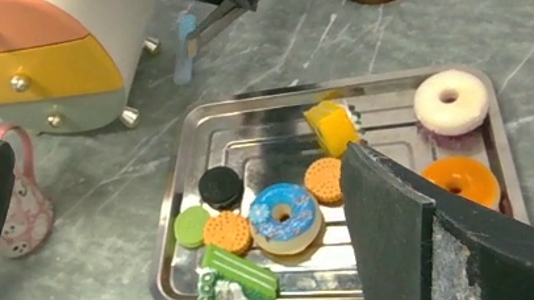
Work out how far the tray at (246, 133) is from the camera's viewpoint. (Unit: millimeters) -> Roughly 660 millimeters.
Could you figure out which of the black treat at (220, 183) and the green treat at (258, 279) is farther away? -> The black treat.
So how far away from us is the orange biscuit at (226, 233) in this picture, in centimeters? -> Roughly 56.7 centimeters.
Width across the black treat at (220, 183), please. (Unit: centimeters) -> Roughly 4.8 centimeters.
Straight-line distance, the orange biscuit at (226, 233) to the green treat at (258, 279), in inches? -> Roughly 2.4 inches.
